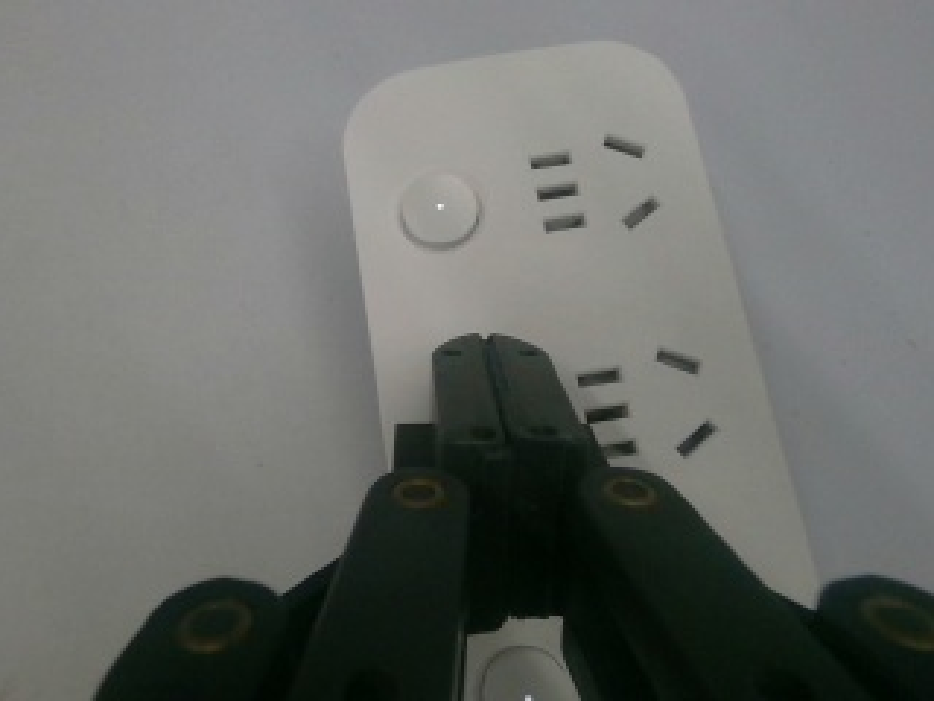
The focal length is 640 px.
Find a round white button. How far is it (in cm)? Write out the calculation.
Position in the image: (439, 197)
Opposite edges: (401, 210), (477, 210)
Apparent size = 477 − 401 = 76 px
True size ≈ 1.4 cm
Depth = focal length × true size ÷ apparent size = 640 × 1.4 ÷ 76 = 11.8 cm
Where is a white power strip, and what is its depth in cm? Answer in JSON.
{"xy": [541, 238], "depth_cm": 11.6}
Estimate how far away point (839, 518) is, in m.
0.135
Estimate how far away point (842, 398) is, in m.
0.140
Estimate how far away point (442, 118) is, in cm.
12.3
